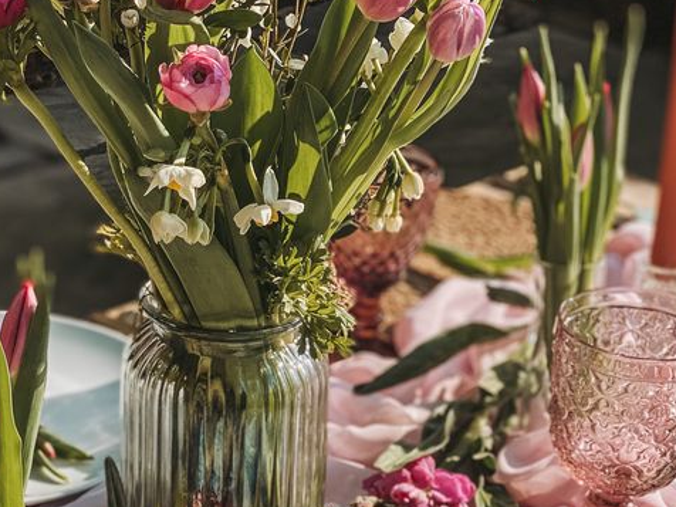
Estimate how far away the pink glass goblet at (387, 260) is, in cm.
144.6
